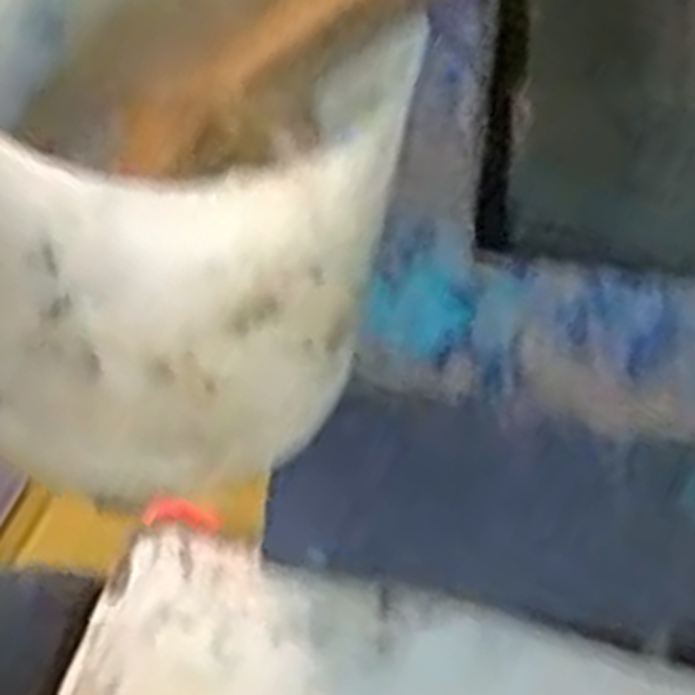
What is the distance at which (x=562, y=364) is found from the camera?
39.6cm

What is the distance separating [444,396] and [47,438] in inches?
4.79

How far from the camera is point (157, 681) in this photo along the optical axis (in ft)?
1.491

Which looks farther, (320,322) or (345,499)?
(345,499)

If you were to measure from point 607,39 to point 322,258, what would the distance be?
21.9cm

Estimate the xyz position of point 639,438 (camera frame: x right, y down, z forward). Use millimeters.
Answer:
(68, 21, 393)

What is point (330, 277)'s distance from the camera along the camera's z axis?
0.281 metres

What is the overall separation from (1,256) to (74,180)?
3.2 cm

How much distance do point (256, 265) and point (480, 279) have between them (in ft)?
0.509

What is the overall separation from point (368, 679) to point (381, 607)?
22 mm

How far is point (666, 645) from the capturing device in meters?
0.479

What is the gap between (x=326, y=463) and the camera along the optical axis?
0.422 m

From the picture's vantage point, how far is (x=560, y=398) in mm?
390

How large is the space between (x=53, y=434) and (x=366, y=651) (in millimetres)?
197

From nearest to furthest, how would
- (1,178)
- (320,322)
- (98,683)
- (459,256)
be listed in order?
(1,178) < (320,322) < (459,256) < (98,683)

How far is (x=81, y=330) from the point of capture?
0.879 feet

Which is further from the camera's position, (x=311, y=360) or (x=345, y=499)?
(x=345, y=499)

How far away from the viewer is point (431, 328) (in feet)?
1.293

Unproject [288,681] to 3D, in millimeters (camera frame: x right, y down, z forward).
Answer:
(-17, 93, 456)

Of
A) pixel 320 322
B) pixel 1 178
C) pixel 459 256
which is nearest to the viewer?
pixel 1 178

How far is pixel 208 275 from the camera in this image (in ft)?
0.839

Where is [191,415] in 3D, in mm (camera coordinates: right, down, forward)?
(-28, 12, 289)

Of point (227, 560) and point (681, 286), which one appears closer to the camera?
point (681, 286)
